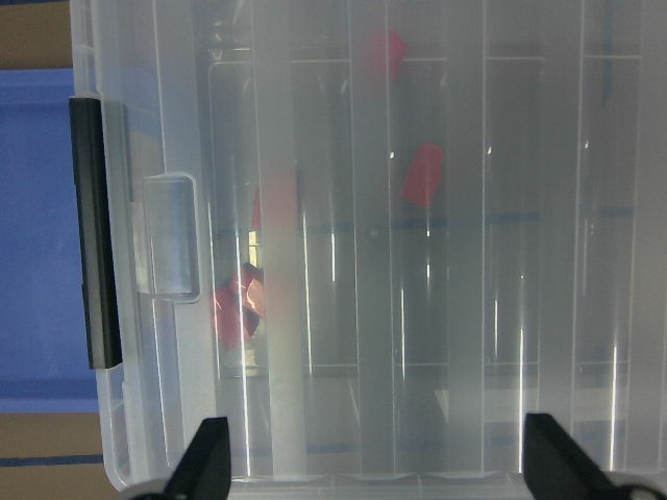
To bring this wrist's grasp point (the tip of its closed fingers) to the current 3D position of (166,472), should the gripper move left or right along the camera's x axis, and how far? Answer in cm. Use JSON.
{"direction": "left", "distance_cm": 13.7}

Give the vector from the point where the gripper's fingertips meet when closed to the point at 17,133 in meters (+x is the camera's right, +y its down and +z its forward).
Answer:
(-0.327, -0.174, 0.315)

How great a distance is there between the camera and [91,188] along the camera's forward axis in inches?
12.02

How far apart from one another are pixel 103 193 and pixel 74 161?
27mm

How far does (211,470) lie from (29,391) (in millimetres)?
472

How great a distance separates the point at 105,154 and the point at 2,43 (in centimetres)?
27.9

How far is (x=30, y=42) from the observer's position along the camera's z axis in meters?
0.47

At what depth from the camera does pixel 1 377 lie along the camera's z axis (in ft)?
1.65

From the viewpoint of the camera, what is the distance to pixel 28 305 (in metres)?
0.49

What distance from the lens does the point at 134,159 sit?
12.50 inches

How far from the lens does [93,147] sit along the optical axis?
0.994 feet

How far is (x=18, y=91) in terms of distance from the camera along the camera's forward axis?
453 millimetres

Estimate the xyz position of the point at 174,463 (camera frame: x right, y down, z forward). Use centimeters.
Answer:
(-11.9, 15.6, 35.6)

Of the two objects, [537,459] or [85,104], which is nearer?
[537,459]

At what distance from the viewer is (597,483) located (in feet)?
0.38

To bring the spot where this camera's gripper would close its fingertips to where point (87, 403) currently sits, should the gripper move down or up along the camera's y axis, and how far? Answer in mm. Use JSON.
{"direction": "down", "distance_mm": 96}

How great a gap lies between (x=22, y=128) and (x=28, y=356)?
23.2 centimetres

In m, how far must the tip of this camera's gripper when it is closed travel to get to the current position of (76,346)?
0.44

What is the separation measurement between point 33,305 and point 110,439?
241 millimetres

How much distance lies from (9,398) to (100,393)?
0.799 ft

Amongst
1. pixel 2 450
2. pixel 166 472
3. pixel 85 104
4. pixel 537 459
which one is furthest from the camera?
pixel 2 450

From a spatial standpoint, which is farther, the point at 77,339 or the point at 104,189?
the point at 77,339

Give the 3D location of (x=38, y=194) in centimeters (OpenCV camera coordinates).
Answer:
(-29.8, -5.8, 48.1)

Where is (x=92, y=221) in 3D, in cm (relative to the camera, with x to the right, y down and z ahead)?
(-15.5, -2.0, 30.8)

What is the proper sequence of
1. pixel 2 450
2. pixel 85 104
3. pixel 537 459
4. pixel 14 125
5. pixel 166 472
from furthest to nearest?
pixel 2 450
pixel 14 125
pixel 166 472
pixel 85 104
pixel 537 459

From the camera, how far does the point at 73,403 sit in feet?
1.60
